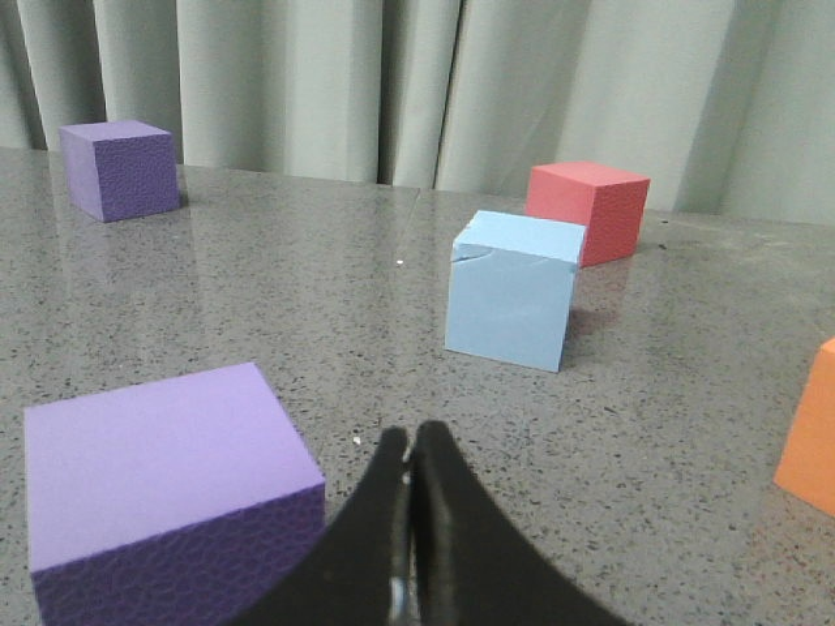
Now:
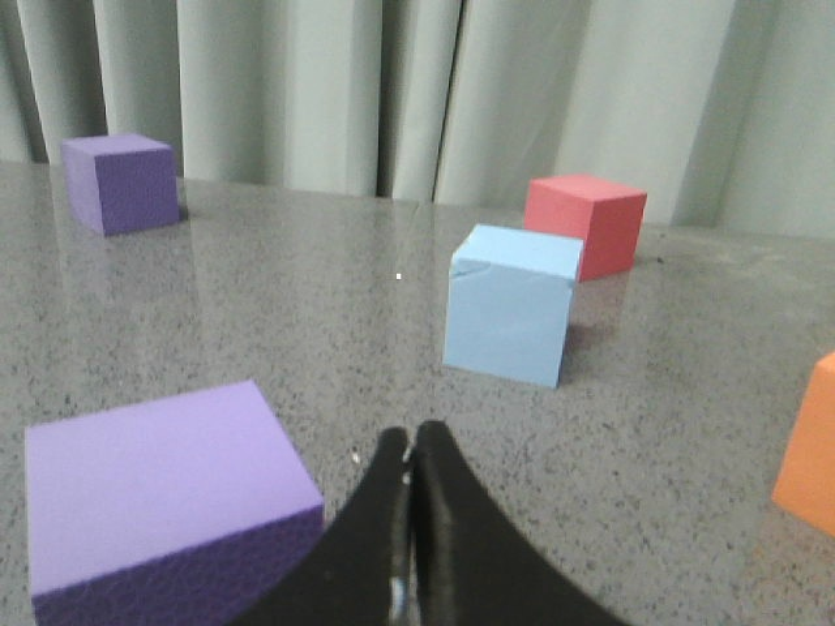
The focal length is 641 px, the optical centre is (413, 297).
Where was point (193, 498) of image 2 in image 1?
[194, 476]
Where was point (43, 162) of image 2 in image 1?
[42, 149]
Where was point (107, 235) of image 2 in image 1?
[107, 221]
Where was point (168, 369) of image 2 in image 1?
[169, 353]
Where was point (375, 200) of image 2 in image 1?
[376, 187]
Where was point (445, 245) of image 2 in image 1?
[446, 231]
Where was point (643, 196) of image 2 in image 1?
[646, 182]
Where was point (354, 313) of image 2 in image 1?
[355, 299]
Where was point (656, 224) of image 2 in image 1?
[659, 211]
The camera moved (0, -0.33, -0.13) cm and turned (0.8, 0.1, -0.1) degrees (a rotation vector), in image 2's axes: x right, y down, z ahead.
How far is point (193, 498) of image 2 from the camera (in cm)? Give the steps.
In image 1: (194, 476)
Lens distortion: small
With the camera's turn undone = (194, 476) rotated by (-0.8, -0.1, 0.1) degrees = (192, 485)
Parallax in y = 485 - 498 = -13 px
Pixels from centre = 485 - 297 = 188 px
Depth = (focal length * move down - pixels from centre * move ahead) / parallax = (641 * (-0.33) - 188 * (-0.13)) / (-13) = (-211.53 - (-24.44)) / (-13) = -187.09 / (-13) = 14.4 cm
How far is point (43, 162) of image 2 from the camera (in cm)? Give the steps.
In image 1: (42, 149)
Lens distortion: small
With the camera's turn undone = (42, 149) rotated by (-0.8, -0.1, 0.1) degrees = (42, 158)
Parallax in y = 158 - 162 = -4 px, too small to triangulate
Depth by eye ~ 66.9 cm
